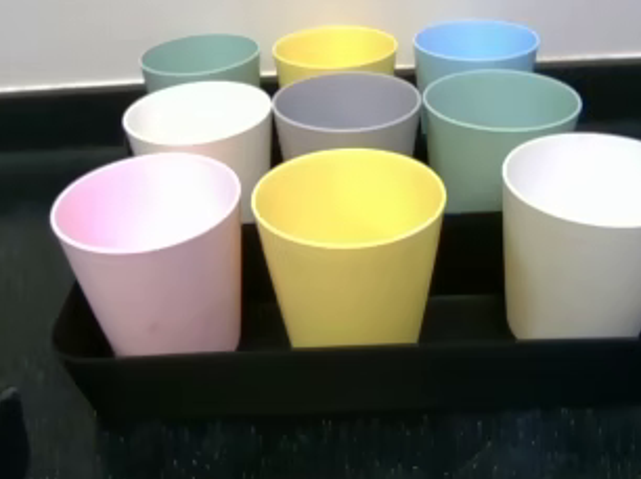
Q1. Find the true width of the yellow cup at x=348, y=203. Reply in plain English.
A1. About 65mm, judging by the image.

Q2. Grasp planning: width of the pink cup at x=147, y=212? Reply in plain English.
A2. The pink cup at x=147, y=212: about 68mm.

